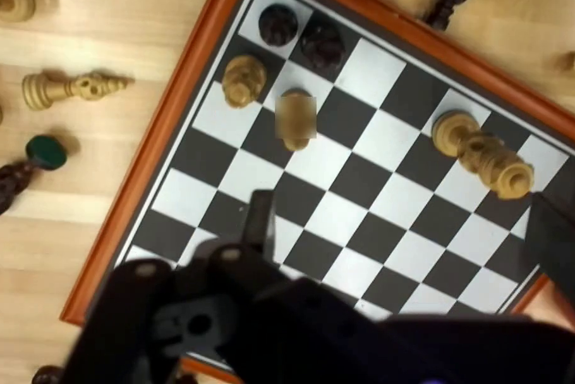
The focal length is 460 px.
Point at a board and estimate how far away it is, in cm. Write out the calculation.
Pixel: (397, 229)
Endpoints: (152, 120), (529, 296)
Span in pixels = √((529 − 152)² + (296 − 120)²) = 416 px
Actual span ≈ 36.0 cm
Distance from the camera = focal length × actual span ÷ span in pixels = 460 × 36.0 ÷ 416 = 39.8 cm
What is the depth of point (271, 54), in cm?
33.7
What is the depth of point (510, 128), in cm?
36.7
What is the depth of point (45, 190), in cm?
38.6
